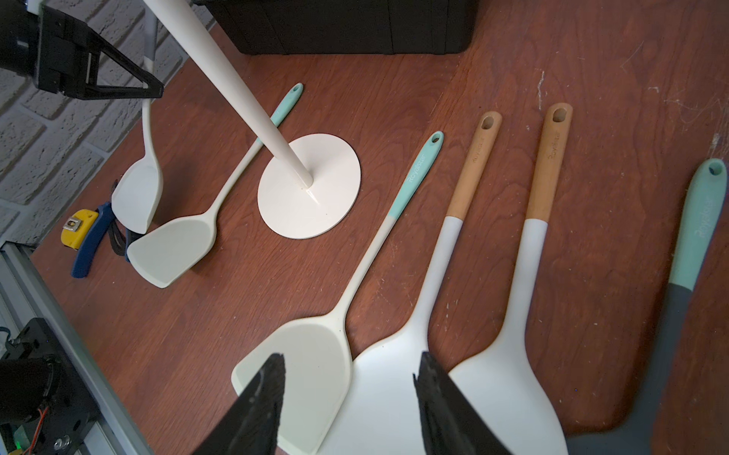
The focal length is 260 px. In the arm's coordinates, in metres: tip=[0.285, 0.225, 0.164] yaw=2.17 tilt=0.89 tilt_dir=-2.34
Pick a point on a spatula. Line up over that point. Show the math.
Spatula: pixel (376, 425)
Spot straight below the gripper: (392, 352)
Error right in the picture ≈ -0.016 m
Error up in the picture ≈ -0.051 m
Picture right, in the arm's axes = (cos(yaw), sin(yaw)) = (cos(2.17), sin(2.17)) = (-0.564, 0.826)
Picture up, in the arm's axes = (-sin(yaw), cos(yaw)) = (-0.826, -0.564)
Move = error right × picture right + error up × picture up = -0.016 × (-0.564, 0.826) + (-0.051) × (-0.826, -0.564) = (0.051, 0.016) m
Goal = tip + move = (0.285, 0.225) + (0.051, 0.016) = (0.336, 0.241) m
Distance to move = √(0.051² + 0.016²) = 0.053 m
Lined up to begin with (within 0.02 m)? 0.053 ≥ 0.02, so no
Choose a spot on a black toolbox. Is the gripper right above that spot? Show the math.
Black toolbox: pixel (267, 25)
Spot straight below the gripper: (392, 352)
Error right in the picture ≈ -0.155 m
Error up in the picture ≈ 0.406 m
Picture right, in the arm's axes = (cos(yaw), sin(yaw)) = (cos(2.17), sin(2.17)) = (-0.564, 0.826)
Picture up, in the arm's axes = (-sin(yaw), cos(yaw)) = (-0.826, -0.564)
Move = error right × picture right + error up × picture up = -0.155 × (-0.564, 0.826) + 0.406 × (-0.826, -0.564) = (-0.248, -0.357) m
Goal = tip + move = (0.285, 0.225) + (-0.248, -0.357) = (0.037, -0.132) m
Distance to move = √((-0.248)² + (-0.357)²) = 0.435 m
Lined up (within 0.02 m)? 0.435 ≥ 0.02, so no
